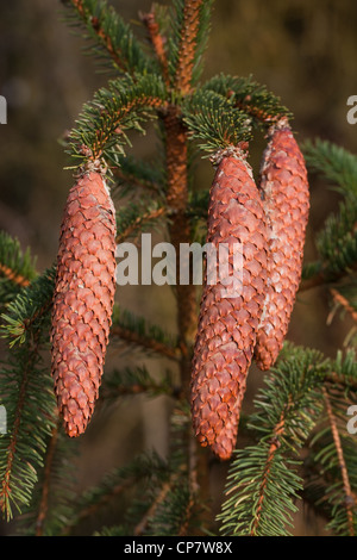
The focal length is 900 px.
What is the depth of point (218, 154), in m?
0.39
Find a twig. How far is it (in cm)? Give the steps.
Location: (268, 467)
Edge pixels: (251, 535), (288, 403)
Size in pixels = sqrt((288 - 251)^2 + (535 - 403)^2) = 137 px
True size: about 6.2 cm
Distance = focal length * true size / size in pixels = 900 * 6.2 / 137 = 40.7 cm
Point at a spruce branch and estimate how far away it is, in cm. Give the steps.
Location: (275, 449)
Edge pixels: (246, 533), (306, 349)
Size in pixels = sqrt((306 - 246)^2 + (533 - 349)^2) = 194 px
True size: about 8.7 cm
Distance = focal length * true size / size in pixels = 900 * 8.7 / 194 = 40.4 cm
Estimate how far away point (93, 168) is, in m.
0.39
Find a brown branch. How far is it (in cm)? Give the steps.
Location: (181, 230)
Edge pixels: (171, 106), (186, 390)
Size in pixels = sqrt((186 - 171)^2 + (390 - 106)^2) = 284 px
True size: about 14.5 cm
Distance = focal length * true size / size in pixels = 900 * 14.5 / 284 = 46.0 cm
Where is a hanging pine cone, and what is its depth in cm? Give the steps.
Location: (227, 311)
Edge pixels: (215, 452), (242, 151)
Size in pixels = sqrt((242 - 215)^2 + (452 - 151)^2) = 302 px
True size: about 12.0 cm
Distance = focal length * true size / size in pixels = 900 * 12.0 / 302 = 35.8 cm
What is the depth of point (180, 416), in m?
0.49
